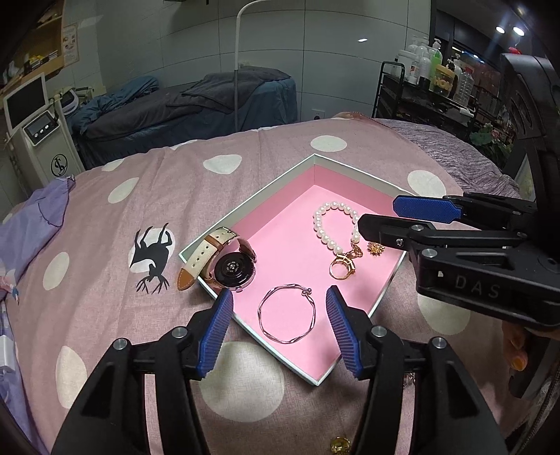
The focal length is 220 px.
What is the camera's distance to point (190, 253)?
176mm

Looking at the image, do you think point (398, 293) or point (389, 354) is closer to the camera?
point (389, 354)

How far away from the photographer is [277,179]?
22.5 centimetres

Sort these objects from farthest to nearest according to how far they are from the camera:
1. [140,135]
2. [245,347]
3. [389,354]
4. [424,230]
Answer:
1. [140,135]
2. [245,347]
3. [424,230]
4. [389,354]

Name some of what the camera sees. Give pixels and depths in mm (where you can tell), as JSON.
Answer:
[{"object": "silver bangle", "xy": [287, 312]}, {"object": "watch", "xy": [233, 268], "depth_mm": 203}, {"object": "pearl bracelet", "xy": [334, 224]}, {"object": "small gold flower earring", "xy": [375, 249]}, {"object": "gold ring", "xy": [342, 266]}, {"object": "pink-lined box", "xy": [350, 177], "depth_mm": 237}]

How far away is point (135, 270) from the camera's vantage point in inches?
8.00

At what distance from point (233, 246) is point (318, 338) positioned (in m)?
0.12

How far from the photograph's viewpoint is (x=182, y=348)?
6.9 centimetres

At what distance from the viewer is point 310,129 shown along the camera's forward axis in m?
0.42

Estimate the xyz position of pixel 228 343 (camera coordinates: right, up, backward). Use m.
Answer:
(-0.043, -0.089, -0.158)

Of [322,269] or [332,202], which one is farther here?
[332,202]

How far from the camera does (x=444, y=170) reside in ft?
0.89

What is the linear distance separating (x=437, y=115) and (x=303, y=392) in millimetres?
898

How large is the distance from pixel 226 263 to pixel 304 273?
7.7cm

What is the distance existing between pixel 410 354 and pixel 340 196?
0.749 feet

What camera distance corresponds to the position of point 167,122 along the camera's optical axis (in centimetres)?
76.6

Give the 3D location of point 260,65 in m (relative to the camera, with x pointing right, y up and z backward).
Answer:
(-0.125, 1.097, -1.062)

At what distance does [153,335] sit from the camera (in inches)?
6.15
